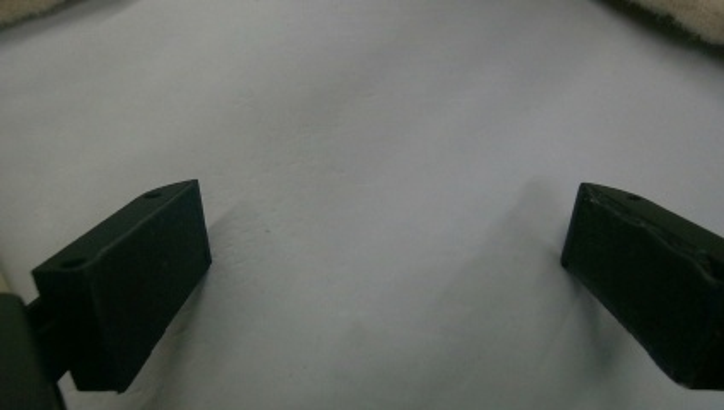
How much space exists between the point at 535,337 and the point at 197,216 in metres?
0.085

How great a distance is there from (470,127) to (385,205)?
0.039 metres

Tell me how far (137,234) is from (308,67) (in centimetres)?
8.2

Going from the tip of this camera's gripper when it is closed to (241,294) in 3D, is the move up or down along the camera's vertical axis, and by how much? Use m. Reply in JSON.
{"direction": "down", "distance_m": 0.027}

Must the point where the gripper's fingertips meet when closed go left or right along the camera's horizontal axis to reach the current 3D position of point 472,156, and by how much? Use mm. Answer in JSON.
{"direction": "right", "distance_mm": 29}

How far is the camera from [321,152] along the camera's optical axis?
111 mm

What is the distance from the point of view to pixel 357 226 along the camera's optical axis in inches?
3.99

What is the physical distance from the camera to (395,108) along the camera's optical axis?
118 millimetres

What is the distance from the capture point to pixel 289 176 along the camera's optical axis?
0.351 ft

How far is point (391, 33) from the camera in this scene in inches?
5.19

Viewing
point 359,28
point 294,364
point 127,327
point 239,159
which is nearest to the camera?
point 127,327

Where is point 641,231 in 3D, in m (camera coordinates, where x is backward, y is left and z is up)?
(-0.065, -0.050, -0.005)

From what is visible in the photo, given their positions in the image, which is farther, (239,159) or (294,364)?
(239,159)

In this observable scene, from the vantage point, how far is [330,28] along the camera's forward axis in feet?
0.433

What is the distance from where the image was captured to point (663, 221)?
6.5 centimetres

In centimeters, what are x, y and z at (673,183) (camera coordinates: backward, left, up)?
(-11.1, -9.4, 0.7)

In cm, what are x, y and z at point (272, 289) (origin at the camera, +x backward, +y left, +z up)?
(-9.4, 2.3, -2.1)

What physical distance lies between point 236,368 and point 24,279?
0.060 meters

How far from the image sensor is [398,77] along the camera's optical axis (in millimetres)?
124

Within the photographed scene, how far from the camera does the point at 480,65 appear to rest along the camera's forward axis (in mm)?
127

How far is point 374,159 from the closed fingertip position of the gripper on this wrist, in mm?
9

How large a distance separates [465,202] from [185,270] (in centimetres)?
7.4

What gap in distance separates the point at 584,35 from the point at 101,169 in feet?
0.552

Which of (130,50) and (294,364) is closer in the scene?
(294,364)

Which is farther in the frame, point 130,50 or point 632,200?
point 130,50

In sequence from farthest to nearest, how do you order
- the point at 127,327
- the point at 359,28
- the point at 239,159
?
the point at 359,28 > the point at 239,159 > the point at 127,327

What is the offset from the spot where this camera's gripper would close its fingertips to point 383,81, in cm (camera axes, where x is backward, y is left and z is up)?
(-1.5, -0.2, 3.7)
